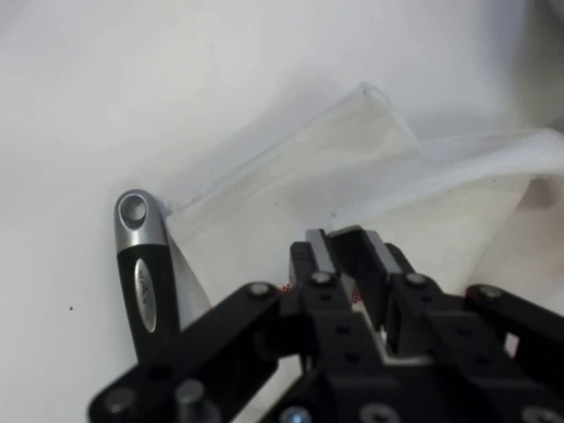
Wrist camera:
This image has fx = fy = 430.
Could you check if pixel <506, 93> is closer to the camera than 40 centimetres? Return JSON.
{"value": true}
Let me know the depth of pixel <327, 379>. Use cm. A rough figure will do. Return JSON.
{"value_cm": 8}
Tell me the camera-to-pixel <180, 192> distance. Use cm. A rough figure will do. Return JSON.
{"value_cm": 25}
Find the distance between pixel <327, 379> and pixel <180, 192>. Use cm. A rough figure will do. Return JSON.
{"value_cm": 18}
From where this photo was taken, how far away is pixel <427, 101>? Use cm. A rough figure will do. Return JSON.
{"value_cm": 26}
